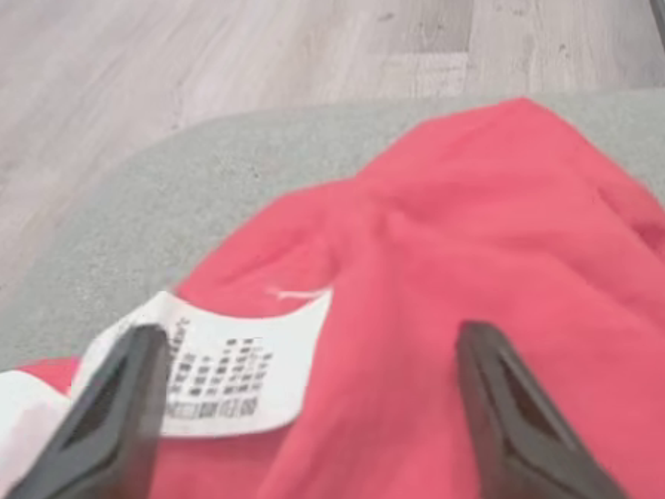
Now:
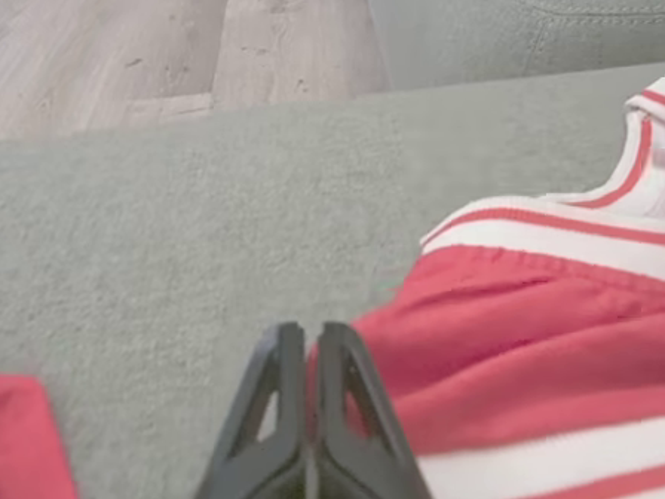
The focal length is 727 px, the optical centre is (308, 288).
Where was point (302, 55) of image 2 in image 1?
[561, 19]
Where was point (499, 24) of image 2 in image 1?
out of view
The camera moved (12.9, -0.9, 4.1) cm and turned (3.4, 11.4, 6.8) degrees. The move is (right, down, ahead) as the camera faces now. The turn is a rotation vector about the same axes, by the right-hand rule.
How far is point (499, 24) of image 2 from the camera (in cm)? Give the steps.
Match in image 1: out of view, so can't triangulate
Depth by eye: about 48.0 cm
